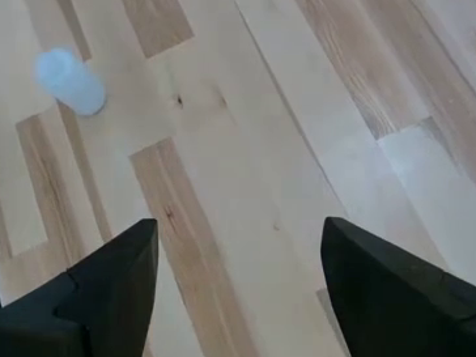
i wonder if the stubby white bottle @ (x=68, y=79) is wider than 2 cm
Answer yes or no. yes
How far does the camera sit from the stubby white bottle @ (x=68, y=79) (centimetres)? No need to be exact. 31 cm
